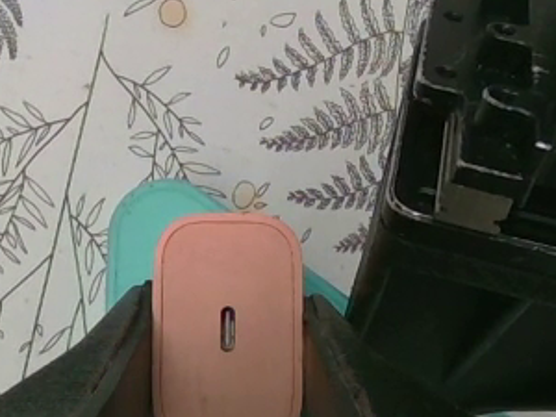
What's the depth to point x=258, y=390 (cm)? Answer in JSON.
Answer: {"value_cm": 12.9}
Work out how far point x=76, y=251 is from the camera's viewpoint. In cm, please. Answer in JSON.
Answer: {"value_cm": 19.8}
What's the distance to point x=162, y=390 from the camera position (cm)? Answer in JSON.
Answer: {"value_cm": 12.8}
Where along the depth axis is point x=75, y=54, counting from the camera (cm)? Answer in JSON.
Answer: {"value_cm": 20.1}
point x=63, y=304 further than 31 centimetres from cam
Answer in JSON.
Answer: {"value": false}
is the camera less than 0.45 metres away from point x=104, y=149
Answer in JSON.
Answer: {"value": true}
